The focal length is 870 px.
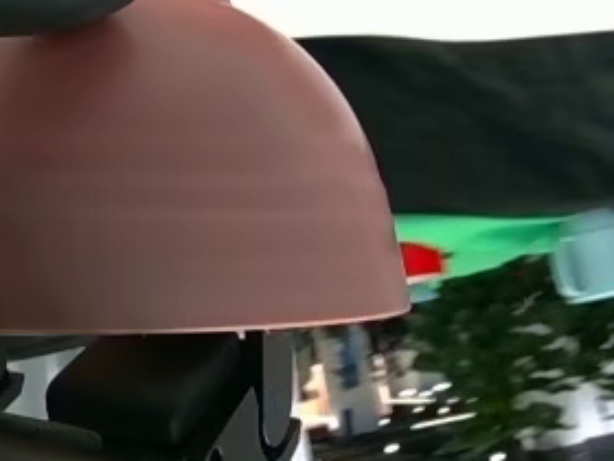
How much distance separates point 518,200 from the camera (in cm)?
91.2

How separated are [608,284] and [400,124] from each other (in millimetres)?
292

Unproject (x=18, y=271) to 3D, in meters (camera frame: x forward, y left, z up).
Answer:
(0.104, 0.036, -0.005)

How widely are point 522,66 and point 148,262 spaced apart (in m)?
0.870

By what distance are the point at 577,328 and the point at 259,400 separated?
13.935 feet

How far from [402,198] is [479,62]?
0.169 meters

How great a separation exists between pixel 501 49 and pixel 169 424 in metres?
0.858

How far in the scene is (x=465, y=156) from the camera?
892 mm

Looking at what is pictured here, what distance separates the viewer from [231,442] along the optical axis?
12.3cm

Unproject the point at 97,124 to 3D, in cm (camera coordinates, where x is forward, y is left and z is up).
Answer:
(11.1, 2.7, 1.4)

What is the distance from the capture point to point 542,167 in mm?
928

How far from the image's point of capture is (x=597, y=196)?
95.4 cm

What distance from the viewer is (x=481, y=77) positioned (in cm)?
90.9

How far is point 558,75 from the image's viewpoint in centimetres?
94.8

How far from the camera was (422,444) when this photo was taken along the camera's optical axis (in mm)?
5631

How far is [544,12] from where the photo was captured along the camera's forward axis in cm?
64.1

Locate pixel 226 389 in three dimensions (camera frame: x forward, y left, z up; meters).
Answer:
(0.128, 0.012, -0.024)
